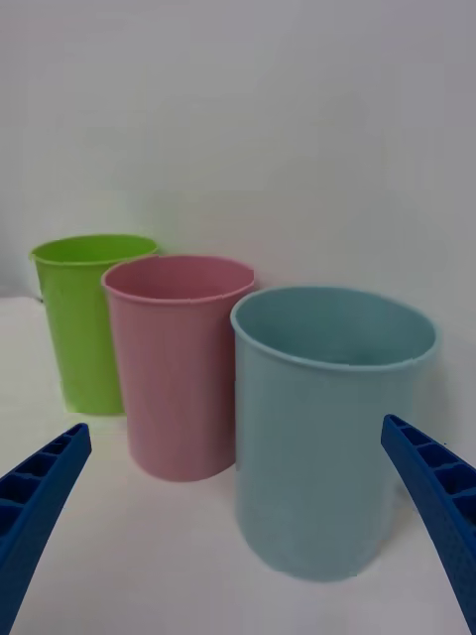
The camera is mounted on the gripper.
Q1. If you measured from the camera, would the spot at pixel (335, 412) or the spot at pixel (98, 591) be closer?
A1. spot at pixel (335, 412)

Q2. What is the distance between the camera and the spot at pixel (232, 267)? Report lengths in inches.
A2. 18.4

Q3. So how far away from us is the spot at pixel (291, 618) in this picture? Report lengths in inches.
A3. 12.2

